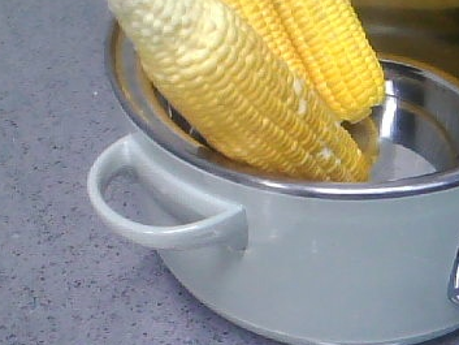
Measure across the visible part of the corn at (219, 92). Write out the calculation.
Real size ≈ 4.0 cm
Opposite edges: (191, 121), (266, 46)
Size in the image = sqrt((266 - 191)^2 + (121 - 46)^2) = 106 px
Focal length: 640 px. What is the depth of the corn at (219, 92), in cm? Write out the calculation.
Distance = focal length * real size / size in the image = 640 * 4.0 / 106 = 24.2 cm
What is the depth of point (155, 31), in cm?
20.9
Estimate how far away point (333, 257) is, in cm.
26.9
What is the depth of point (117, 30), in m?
0.319
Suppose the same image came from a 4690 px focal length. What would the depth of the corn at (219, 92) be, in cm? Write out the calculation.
Distance = focal length * real size / size in the image = 4690 * 4.0 / 106 = 177.0 cm
